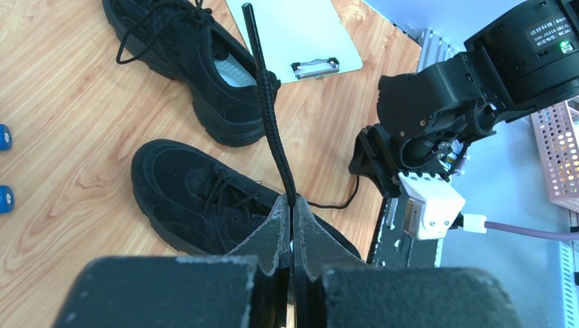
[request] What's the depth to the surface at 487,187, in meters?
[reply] Somewhere near 0.612 meters.
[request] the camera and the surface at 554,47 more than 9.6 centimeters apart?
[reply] yes
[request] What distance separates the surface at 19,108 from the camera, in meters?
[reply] 0.318 meters or so.
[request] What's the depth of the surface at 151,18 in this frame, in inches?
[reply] It's roughly 13.3 inches from the lens.
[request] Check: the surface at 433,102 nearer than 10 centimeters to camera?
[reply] no
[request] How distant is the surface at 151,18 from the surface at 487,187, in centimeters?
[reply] It comes to 66.6 centimeters.
